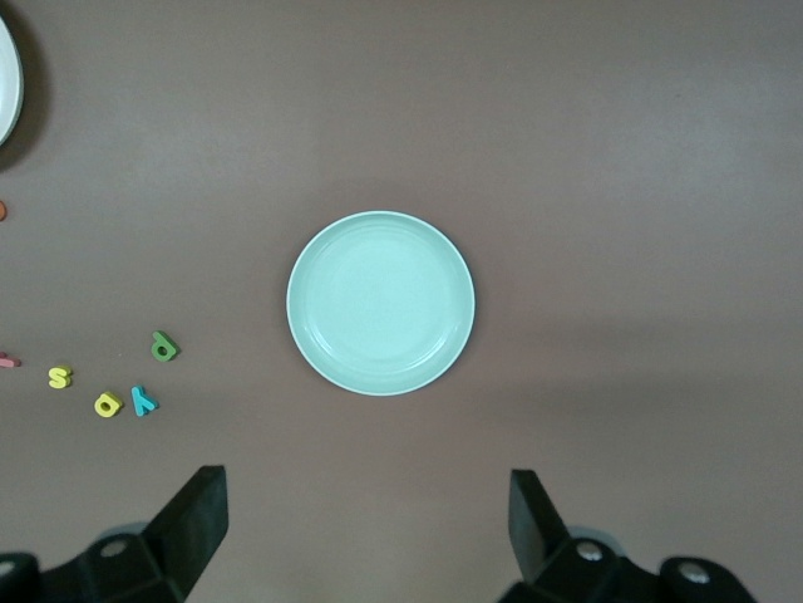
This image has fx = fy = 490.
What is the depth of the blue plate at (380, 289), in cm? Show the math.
Real span ≈ 19.6 cm
Opposite edges: (287, 303), (473, 303)
Span in pixels = 473 − 287 = 186 px
Distance from the camera = focal length × real span ÷ span in pixels = 490 × 19.6 ÷ 186 = 51.6 cm
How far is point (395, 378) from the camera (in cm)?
53.8
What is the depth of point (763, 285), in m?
0.531
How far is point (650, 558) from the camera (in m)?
0.590
